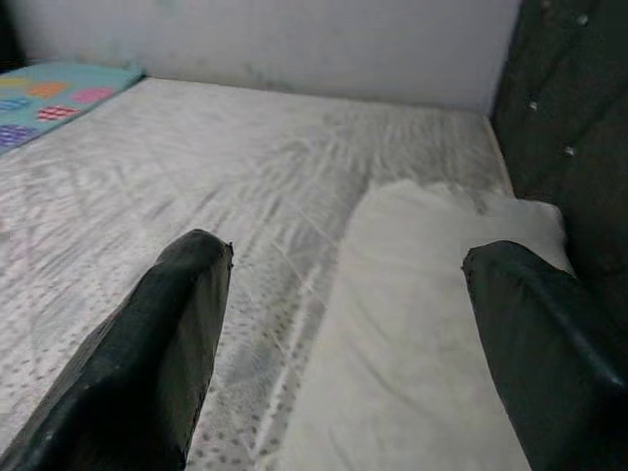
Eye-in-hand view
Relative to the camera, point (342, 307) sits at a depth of 44.9 centimetres.
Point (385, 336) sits 38.1 centimetres from the camera.
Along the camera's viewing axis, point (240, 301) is 61.7 centimetres out.
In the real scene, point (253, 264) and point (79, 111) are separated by 88.1 centimetres, point to point.
